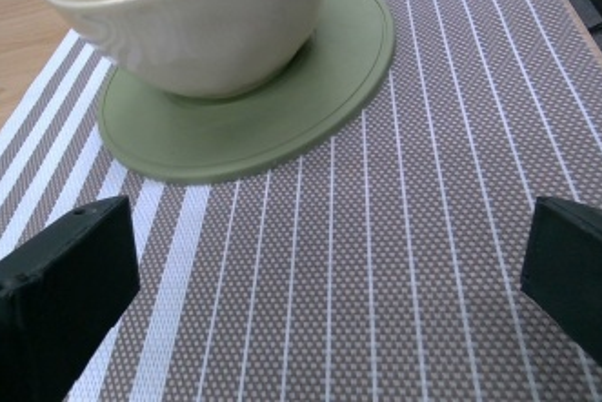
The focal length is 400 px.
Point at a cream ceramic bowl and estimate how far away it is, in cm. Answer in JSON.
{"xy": [184, 24], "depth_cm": 12.9}
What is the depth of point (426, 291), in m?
0.116
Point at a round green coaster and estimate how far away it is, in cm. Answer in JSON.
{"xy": [257, 120], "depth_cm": 17.2}
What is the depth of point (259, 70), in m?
0.164
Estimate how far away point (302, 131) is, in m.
0.162
